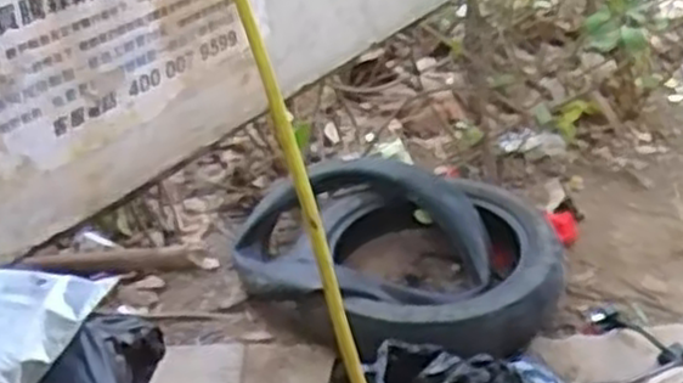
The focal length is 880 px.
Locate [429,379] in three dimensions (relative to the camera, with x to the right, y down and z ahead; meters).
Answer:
(0.089, 0.190, 0.892)

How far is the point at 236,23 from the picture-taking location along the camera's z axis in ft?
2.73

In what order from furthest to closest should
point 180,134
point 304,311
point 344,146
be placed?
1. point 344,146
2. point 304,311
3. point 180,134

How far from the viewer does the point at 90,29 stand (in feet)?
2.28

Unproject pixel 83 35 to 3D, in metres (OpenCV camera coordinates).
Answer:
(-0.202, -0.122, 0.693)

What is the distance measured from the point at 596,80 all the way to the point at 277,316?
702 millimetres

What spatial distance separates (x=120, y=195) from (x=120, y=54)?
127 mm

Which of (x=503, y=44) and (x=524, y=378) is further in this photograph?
(x=503, y=44)

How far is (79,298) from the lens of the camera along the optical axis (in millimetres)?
605

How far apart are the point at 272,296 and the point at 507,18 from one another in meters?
0.73

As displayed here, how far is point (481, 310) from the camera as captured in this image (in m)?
1.02

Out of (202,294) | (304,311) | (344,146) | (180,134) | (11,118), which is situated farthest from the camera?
(344,146)

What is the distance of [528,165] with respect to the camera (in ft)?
4.66

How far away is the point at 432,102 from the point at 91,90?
885 mm

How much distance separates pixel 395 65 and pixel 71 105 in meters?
1.04

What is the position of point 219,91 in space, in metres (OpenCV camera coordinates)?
(-0.116, -0.096, 0.839)

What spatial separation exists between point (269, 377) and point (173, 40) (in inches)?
18.07

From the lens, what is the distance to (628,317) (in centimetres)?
111.8

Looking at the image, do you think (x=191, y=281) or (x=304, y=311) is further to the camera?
(x=191, y=281)

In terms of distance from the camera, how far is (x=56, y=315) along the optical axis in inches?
23.24

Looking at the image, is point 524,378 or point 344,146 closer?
point 524,378

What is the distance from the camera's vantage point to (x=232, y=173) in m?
1.40

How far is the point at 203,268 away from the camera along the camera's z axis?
125.7 centimetres
